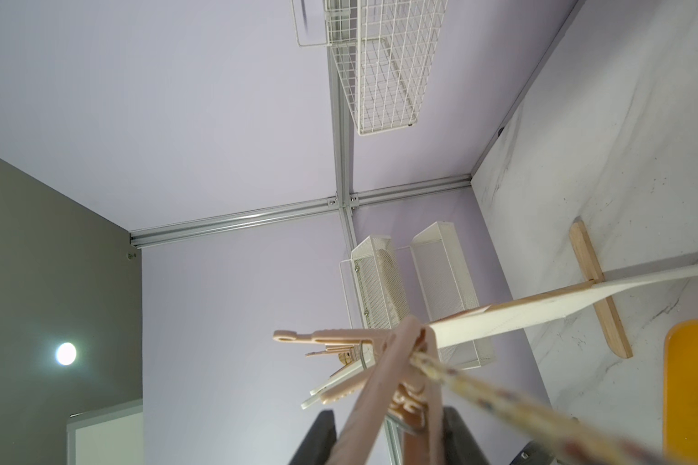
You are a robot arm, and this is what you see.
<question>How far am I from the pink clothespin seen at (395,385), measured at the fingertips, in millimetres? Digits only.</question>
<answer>16</answer>
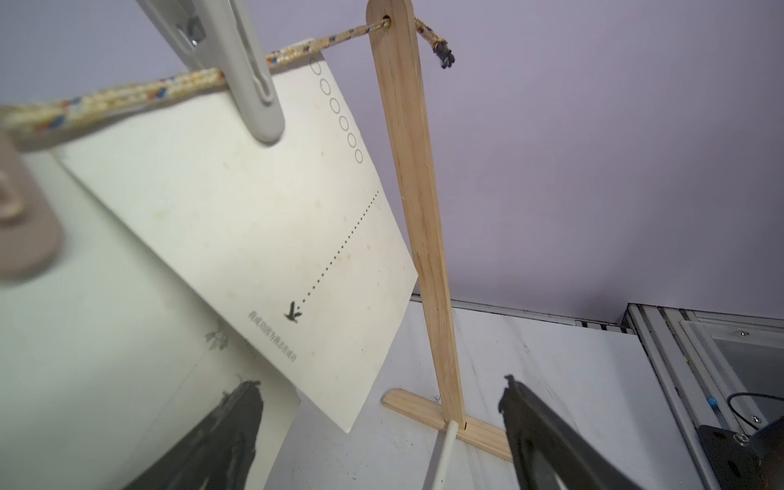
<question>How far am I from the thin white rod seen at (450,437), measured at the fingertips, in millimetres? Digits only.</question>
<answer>344</answer>
